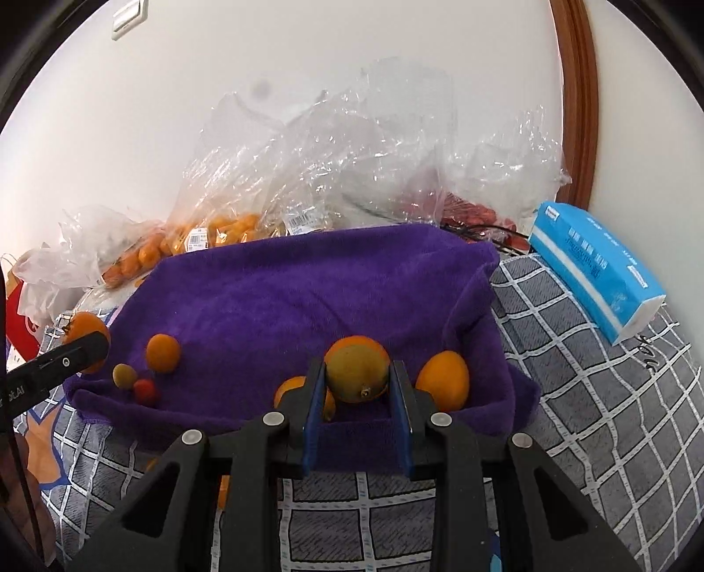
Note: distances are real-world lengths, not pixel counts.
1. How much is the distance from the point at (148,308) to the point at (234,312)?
The segment joining the point at (148,308) and the point at (234,312) has a length of 11.3 cm.
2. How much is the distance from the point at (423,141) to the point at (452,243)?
The segment joining the point at (423,141) and the point at (452,243) has a length of 10.3 cm.
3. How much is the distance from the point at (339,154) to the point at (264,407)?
The segment joining the point at (339,154) and the point at (264,407) has a length of 25.0 cm.
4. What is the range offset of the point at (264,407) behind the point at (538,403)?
Seen from the camera, the point at (264,407) lies further off than the point at (538,403) by about 3.0 cm.
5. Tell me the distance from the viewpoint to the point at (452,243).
Relative to the camera, the point at (452,243) sits at a depth of 23.7 cm.
